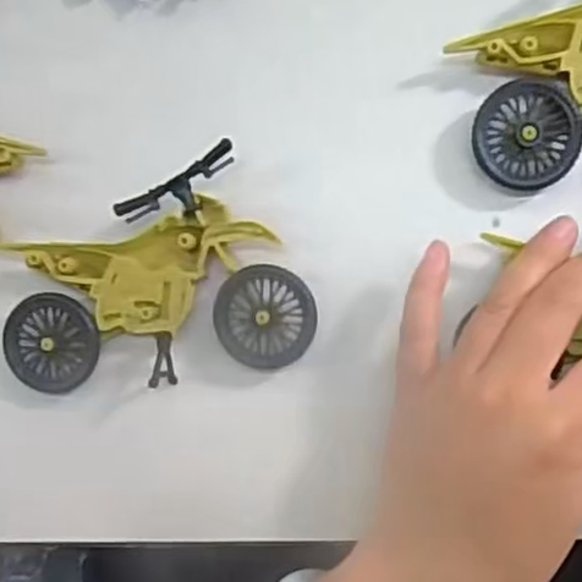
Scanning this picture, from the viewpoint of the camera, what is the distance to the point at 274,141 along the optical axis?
0.31m

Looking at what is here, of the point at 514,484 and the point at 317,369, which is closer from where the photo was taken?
the point at 514,484

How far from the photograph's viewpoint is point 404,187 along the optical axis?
0.31 metres

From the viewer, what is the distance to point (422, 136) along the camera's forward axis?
0.31 meters

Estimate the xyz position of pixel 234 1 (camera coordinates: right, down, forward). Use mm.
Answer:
(-21, -108, 317)

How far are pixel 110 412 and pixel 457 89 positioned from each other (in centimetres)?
18.1

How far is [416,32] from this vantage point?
30.9 cm

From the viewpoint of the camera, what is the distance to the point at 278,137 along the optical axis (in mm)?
310

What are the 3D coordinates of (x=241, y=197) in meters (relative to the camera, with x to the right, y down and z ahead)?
(-0.018, -0.034, 0.308)

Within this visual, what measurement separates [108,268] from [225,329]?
0.166 feet

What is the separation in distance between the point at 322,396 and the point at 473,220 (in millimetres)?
87

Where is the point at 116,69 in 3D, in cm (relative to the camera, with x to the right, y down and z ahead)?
(-6.6, -8.4, 32.1)

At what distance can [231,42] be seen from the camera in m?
0.32

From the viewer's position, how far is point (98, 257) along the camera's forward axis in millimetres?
313

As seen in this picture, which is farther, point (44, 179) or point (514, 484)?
point (44, 179)

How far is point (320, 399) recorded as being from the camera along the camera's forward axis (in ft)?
1.00

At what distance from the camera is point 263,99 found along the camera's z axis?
31.2 centimetres

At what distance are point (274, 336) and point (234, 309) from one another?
0.02m

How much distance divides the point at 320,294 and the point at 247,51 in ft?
0.31

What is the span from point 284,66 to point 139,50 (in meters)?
0.06
